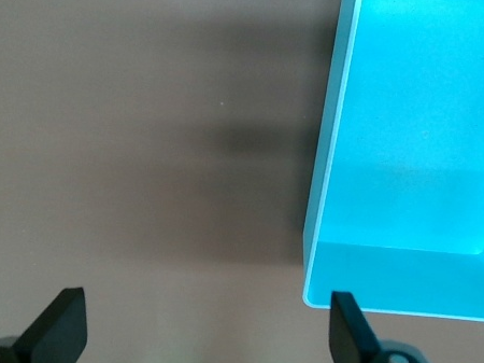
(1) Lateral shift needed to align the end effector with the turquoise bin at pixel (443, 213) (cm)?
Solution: Right 25.0 cm.
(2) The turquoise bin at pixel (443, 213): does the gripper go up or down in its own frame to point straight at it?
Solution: Down.
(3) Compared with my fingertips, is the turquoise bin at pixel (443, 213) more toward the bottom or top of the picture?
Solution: Top.
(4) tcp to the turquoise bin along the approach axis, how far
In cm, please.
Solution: 31.0 cm.
